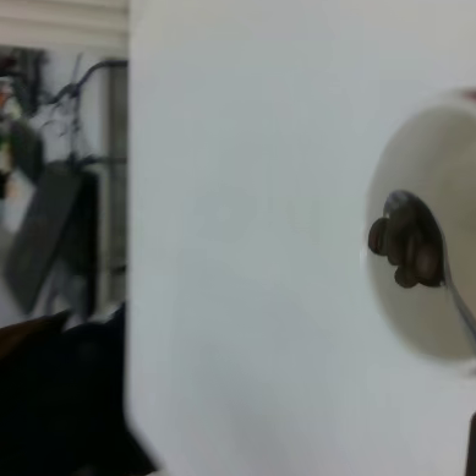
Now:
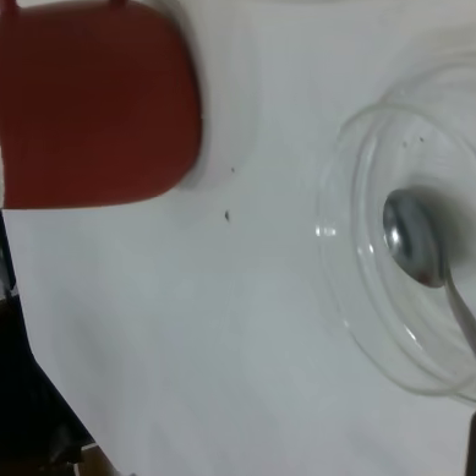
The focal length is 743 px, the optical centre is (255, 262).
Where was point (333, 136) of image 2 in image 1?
out of view
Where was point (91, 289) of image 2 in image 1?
[296, 393]
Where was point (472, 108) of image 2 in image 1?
out of view
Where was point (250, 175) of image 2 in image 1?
out of view
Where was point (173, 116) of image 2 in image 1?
out of view
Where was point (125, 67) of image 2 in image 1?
out of view
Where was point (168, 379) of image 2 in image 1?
out of view
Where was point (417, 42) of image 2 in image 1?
out of view
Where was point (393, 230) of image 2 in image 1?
out of view
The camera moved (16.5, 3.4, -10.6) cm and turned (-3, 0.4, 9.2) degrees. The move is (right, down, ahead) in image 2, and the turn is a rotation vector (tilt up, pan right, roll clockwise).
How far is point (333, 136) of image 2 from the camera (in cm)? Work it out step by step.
Match in image 1: out of view, so can't triangulate
Depth ≈ 24.4 cm
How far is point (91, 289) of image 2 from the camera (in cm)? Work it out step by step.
Match in image 1: (296, 393)
Lens distortion: small
Corrected for the turn = (296, 393) rotated by (3, -0.4, -9.2) degrees = (308, 346)
Disparity in x = 308 - 91 = 217 px
Pixels from centre = 308 - 255 = 53 px
Depth = (focal length * move right - pixels from centre * move ahead) / disparity = (743 * 16.5 - 53 * (-10.6)) / 217 = (12259.5 - (-561.8)) / 217 = 12821.3 / 217 = 59.1 cm
